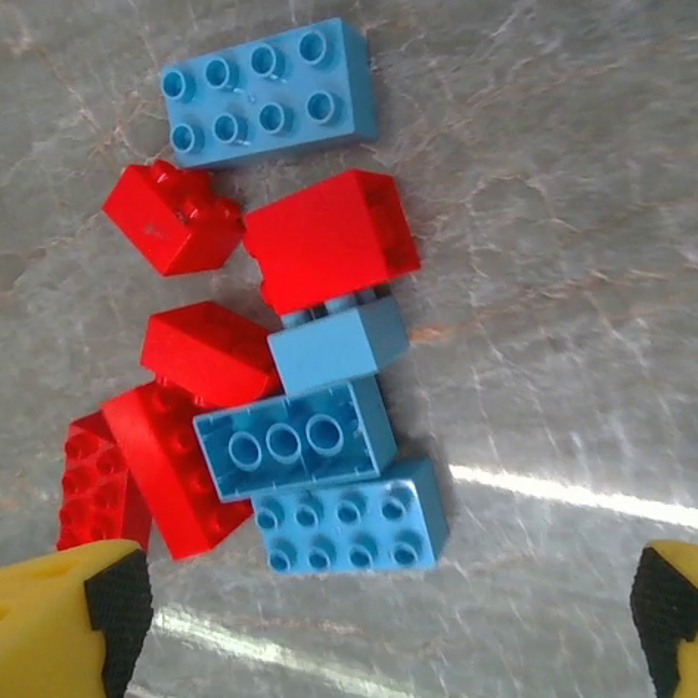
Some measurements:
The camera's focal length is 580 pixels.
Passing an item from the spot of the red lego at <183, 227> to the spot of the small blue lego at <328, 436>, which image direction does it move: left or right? right
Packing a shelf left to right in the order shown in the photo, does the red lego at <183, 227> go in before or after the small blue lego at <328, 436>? before
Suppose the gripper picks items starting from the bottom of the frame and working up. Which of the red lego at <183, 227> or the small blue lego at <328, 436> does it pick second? the red lego
